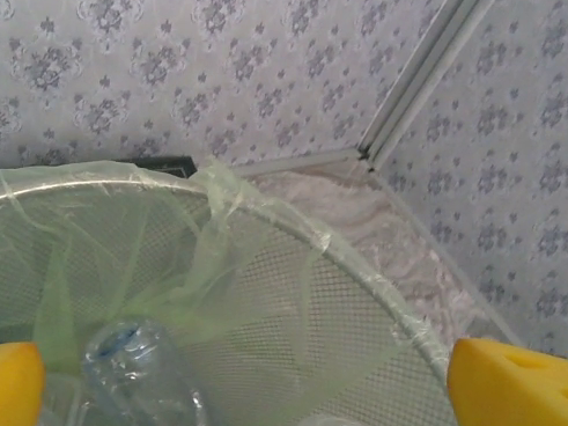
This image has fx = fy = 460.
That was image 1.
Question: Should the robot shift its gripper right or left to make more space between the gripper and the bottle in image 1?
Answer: right

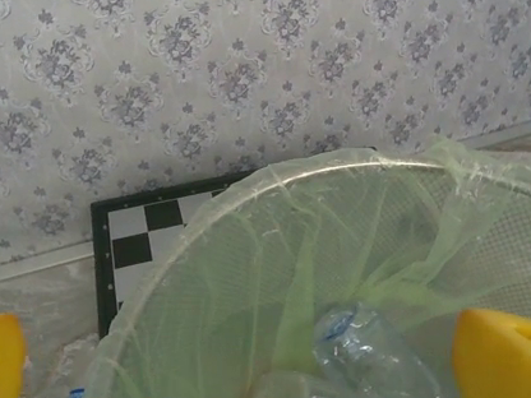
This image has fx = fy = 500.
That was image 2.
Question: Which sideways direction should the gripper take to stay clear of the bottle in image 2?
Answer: left

